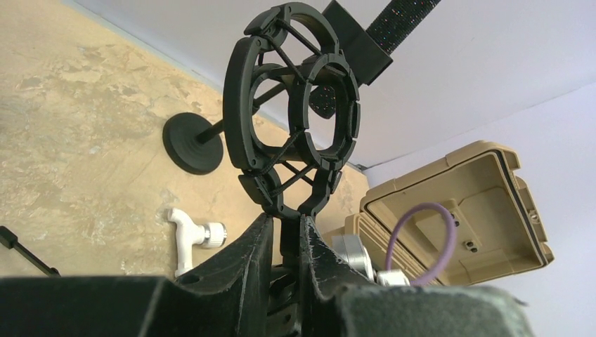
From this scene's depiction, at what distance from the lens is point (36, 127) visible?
1.112 feet

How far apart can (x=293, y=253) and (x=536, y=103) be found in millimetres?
1011

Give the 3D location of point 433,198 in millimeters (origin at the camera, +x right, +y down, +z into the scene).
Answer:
(240, 50, 554)

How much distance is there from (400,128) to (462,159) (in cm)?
46.0

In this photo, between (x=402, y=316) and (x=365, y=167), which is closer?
(x=402, y=316)

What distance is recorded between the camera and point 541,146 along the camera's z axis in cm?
82.0

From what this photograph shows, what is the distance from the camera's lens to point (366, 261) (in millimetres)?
219

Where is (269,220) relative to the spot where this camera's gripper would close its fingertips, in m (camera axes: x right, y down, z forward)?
(-0.006, -0.003, -0.019)

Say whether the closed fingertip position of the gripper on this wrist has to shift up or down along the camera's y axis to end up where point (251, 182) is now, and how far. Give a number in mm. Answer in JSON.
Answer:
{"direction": "up", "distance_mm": 19}

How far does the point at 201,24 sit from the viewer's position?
50.9cm

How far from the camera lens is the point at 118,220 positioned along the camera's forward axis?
0.374 meters

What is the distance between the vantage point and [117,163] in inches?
15.65

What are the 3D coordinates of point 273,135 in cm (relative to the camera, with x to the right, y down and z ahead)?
(-6.9, -8.6, 71.9)

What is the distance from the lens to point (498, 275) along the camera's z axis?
70.0 cm

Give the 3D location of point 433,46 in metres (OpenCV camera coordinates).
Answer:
(0.262, -0.250, 0.601)

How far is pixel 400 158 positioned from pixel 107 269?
0.940m

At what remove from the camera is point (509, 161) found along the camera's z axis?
44.2cm

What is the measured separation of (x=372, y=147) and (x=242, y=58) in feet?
2.919

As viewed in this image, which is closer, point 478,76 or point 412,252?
point 412,252

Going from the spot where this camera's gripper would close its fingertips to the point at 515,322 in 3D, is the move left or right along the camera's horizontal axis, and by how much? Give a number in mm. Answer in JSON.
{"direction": "right", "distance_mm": 30}

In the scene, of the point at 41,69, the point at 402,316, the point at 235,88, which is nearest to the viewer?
the point at 402,316

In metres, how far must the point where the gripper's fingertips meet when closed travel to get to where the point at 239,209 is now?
0.412

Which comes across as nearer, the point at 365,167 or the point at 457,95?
the point at 457,95

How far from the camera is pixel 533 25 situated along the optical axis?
0.579m

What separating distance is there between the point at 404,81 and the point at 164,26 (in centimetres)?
50.5

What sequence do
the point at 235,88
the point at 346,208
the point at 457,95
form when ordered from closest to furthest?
the point at 235,88, the point at 457,95, the point at 346,208

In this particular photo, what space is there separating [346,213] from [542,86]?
0.609m
